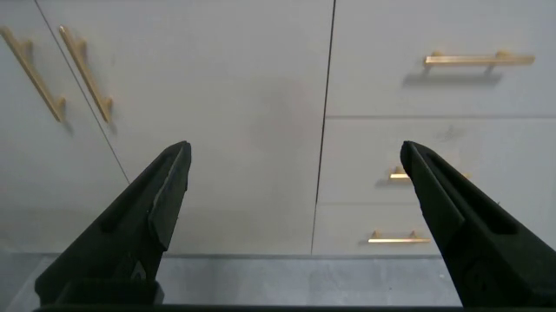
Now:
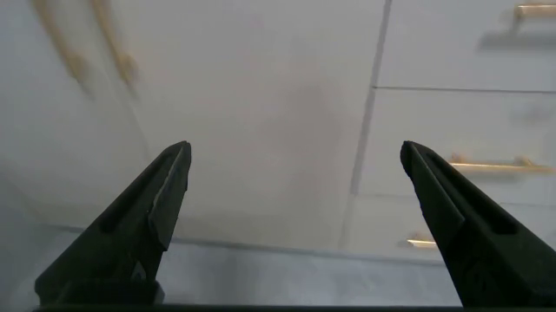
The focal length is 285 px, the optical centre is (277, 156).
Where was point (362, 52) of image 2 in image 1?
[312, 91]
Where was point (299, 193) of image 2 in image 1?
[269, 206]
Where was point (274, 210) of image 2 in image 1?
[249, 221]
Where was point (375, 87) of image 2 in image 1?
[326, 116]
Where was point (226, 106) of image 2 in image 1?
[199, 136]
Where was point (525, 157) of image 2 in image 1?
[450, 166]
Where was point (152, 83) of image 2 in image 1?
[131, 120]
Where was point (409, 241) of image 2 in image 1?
[367, 240]
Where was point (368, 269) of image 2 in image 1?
[336, 267]
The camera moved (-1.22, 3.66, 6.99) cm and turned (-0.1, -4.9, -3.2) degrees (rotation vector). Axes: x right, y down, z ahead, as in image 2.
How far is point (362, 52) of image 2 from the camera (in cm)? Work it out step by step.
Same point in image 1: (312, 91)
Lens distortion: small
Without the rotation = (312, 91) rotated by (0.1, 4.9, 3.2) degrees = (341, 92)
Shift in y = 92 - 52 = 40 px
Pixels from centre = 92 - 156 = -64 px
Depth = (focal length * move down - pixels from centre * move ahead) / shift = (285 * 3.66 - (-64) * 6.99) / 40 = (1043.1 - (-447.36)) / 40 = 1490.46 / 40 = 37.3 cm
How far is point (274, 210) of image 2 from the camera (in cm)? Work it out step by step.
Same point in image 1: (249, 221)
Lens distortion: small
Without the rotation = (249, 221) rotated by (0.1, 4.9, 3.2) degrees = (270, 219)
Shift in y = 219 - 210 = 9 px, too small to triangulate
Depth by eye: about 59.4 cm
